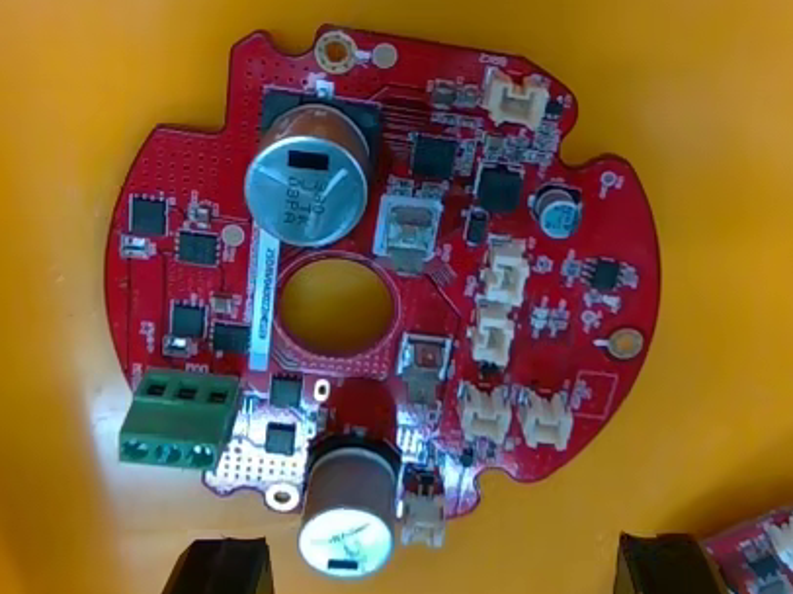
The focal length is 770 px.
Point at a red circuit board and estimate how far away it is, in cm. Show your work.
Location: (561, 327)
Endpoints: (107, 244), (657, 296)
Size in pixels = sqrt((657 - 107)**2 + (296 - 244)**2) = 552 px
Actual size ~ 9.1 cm
Depth = focal length * actual size / size in pixels = 770 * 9.1 / 552 = 12.7 cm
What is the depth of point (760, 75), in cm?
13.4
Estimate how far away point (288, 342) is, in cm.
13.0
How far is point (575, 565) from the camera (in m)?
0.181
